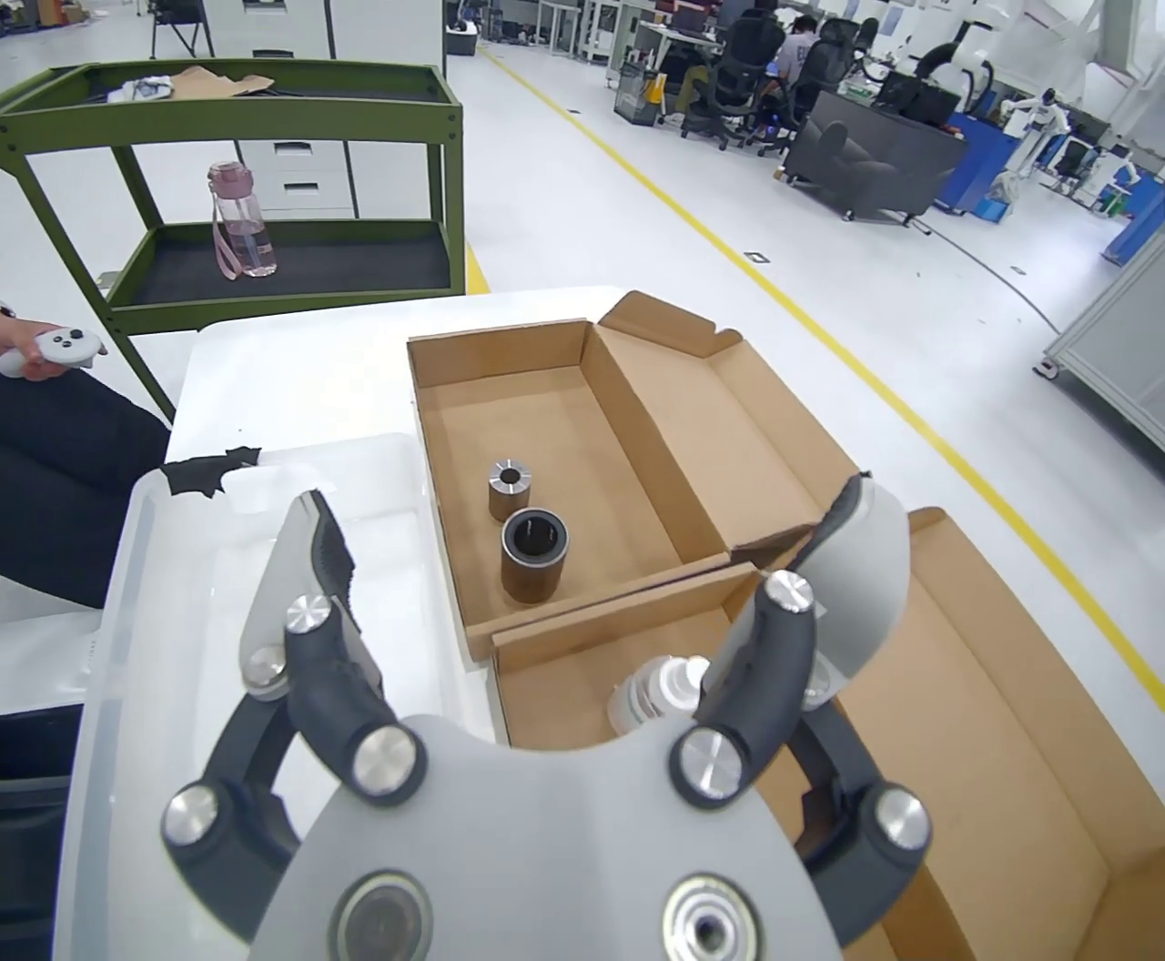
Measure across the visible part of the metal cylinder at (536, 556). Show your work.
Actual size ≈ 4.7 cm
Opposite edges: (501, 556), (565, 556)
Size in the image = 565 − 501 = 64 px
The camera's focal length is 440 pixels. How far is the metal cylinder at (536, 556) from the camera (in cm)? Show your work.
Distance = focal length × actual size / size in the image = 440 × 4.7 / 64 = 32.3 cm
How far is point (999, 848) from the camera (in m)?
0.240
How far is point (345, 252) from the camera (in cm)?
99.2
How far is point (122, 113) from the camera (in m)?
0.520
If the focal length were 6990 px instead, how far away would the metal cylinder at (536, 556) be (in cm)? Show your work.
Distance = focal length × actual size / size in the image = 6990 × 4.7 / 64 = 513.3 cm
